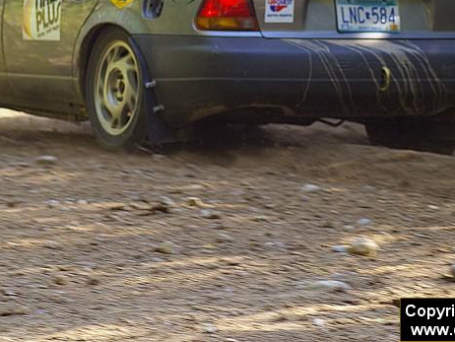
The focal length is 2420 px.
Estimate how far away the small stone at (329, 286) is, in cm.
742.9
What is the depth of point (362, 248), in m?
8.246
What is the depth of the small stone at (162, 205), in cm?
946.5
